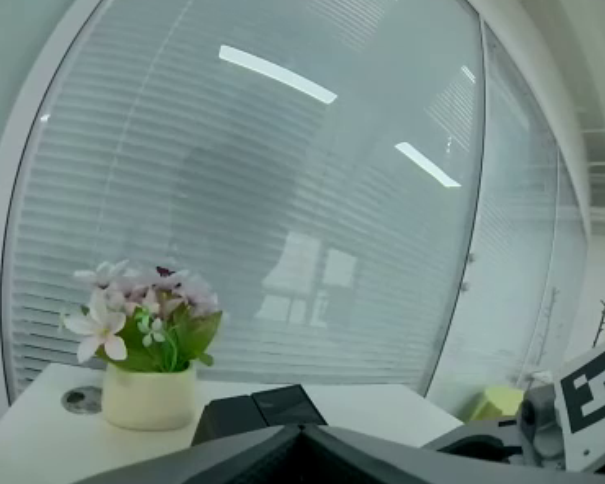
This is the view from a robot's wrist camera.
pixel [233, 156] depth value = 43.9 centimeters
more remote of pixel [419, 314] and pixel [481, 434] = Pixel [419, 314]
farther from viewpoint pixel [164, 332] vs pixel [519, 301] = Pixel [519, 301]
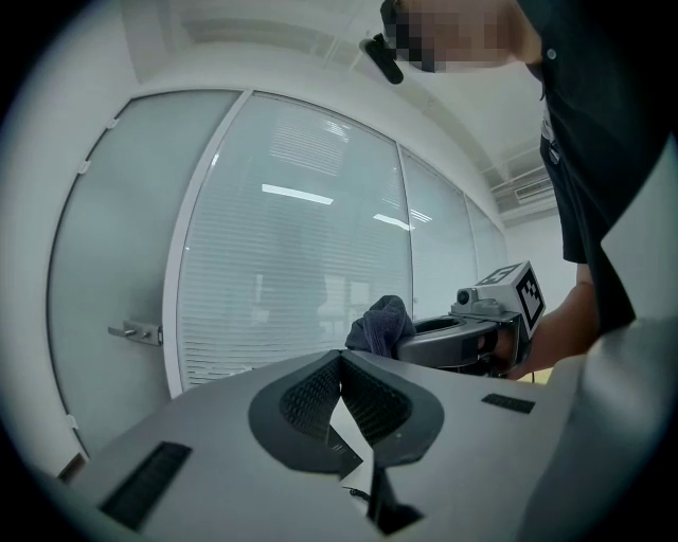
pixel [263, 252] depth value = 56.7 centimeters
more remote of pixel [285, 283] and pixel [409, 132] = Pixel [409, 132]
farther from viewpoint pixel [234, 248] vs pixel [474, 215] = Pixel [474, 215]
